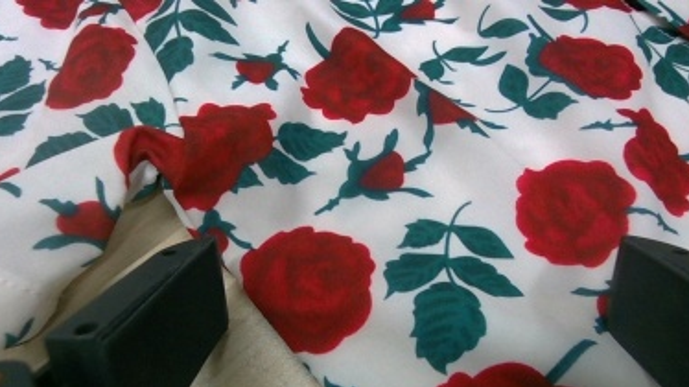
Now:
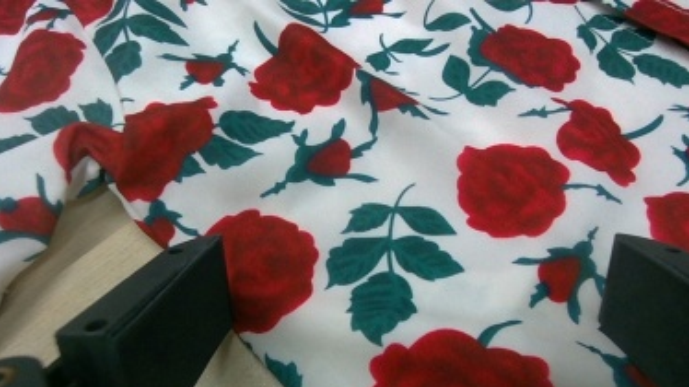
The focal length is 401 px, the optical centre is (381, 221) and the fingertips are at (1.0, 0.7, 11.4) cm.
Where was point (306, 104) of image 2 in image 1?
[358, 112]
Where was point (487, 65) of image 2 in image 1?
[546, 75]
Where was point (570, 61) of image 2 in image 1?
[633, 69]
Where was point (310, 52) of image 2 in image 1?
[364, 59]
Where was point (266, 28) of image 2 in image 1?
[318, 31]
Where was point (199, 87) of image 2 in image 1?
[250, 88]
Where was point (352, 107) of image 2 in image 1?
[406, 117]
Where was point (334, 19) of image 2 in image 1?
[385, 23]
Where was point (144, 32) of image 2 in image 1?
[196, 28]
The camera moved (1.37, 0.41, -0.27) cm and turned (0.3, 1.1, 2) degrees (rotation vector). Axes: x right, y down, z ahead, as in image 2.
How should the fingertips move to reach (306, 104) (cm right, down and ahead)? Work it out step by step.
Same point in image 1: (358, 112)
Lens distortion: small
With the camera's turn undone = (358, 112) rotated by (-0.3, -1.1, -2) degrees = (347, 115)
Shift in x = 347 - 306 = 41 px
Pixels from centre = 347 - 381 = -34 px
Depth = (focal length · move right - pixels from centre · move ahead) / shift = (401 · 1.37 - (-34) · (-0.27)) / 41 = (549.37 - 9.18) / 41 = 540.19 / 41 = 13.2 cm
Right of the camera = (x - centre x) · depth / focal length = (306 - 381) · 13.2 / 401 = -2.5 cm
Down from the camera = (y - centre y) · depth / focal length = (104 - 221) · 13.2 / 401 = -3.9 cm
From the fingertips = (right, down, depth) - fingertips = (-2.5, -3.9, 13.2) - (1.0, 0.7, 11.4) = (-3.5, -4.6, 1.8) cm
If I closed now, would that point be between the fingertips? no
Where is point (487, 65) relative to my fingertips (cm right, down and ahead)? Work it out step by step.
Same point in image 1: (546, 75)
Lens distortion: small
With the camera's turn undone = (546, 75) rotated by (-0.3, -1.1, -2) degrees = (532, 73)
Shift in x = 532 - 487 = 45 px
Pixels from centre = 532 - 381 = 151 px
Depth = (focal length · move right - pixels from centre · move ahead) / shift = (401 · 1.37 - 151 · (-0.27)) / 45 = (549.37 - (-40.77)) / 45 = 590.14 / 45 = 13.1 cm
Right of the camera = (x - centre x) · depth / focal length = (487 - 381) · 13.1 / 401 = 3.5 cm
Down from the camera = (y - centre y) · depth / focal length = (65 - 221) · 13.1 / 401 = -5.1 cm
From the fingertips = (right, down, depth) - fingertips = (3.5, -5.1, 13.1) - (1.0, 0.7, 11.4) = (2.5, -5.8, 1.7) cm
If I closed now, would that point be between the fingertips? no
